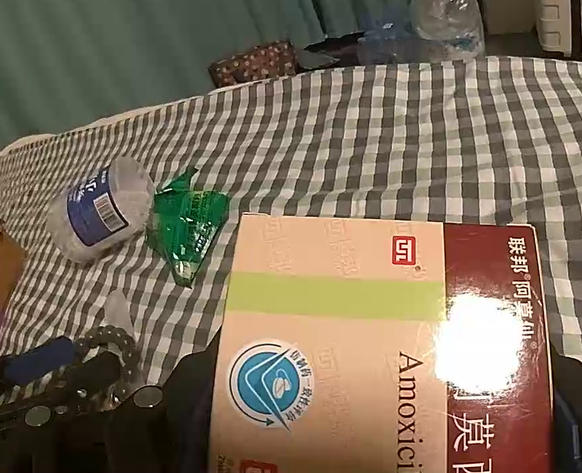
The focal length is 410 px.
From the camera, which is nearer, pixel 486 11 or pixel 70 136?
pixel 70 136

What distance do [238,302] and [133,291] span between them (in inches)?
8.61

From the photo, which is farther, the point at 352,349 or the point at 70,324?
the point at 70,324

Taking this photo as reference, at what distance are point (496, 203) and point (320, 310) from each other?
0.152 meters

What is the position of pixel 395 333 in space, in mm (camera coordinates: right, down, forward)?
(23, 22, 88)

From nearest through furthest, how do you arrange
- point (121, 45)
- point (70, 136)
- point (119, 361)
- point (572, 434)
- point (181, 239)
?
point (572, 434), point (119, 361), point (181, 239), point (70, 136), point (121, 45)

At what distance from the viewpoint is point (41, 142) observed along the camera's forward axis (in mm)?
597

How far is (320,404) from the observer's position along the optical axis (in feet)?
0.273

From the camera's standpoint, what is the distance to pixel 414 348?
86 millimetres

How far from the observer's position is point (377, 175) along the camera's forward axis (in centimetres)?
25.5

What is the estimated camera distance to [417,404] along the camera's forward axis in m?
0.080

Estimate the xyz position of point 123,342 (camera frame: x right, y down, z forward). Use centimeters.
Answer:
(-11.0, 6.8, 24.7)

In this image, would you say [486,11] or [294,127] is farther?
[486,11]

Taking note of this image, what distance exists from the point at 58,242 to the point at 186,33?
1.264 meters

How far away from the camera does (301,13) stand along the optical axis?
1841 mm

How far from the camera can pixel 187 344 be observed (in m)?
0.235

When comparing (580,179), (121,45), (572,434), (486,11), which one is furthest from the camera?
(486,11)

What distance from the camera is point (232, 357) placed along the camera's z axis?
9.2cm

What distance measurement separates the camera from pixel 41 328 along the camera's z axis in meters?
0.311

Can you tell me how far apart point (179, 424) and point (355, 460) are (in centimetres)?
3.8

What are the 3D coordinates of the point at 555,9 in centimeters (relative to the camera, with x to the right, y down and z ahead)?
(85.3, -77.0, 102.2)

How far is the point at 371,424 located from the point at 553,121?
232mm

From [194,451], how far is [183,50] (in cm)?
148.1
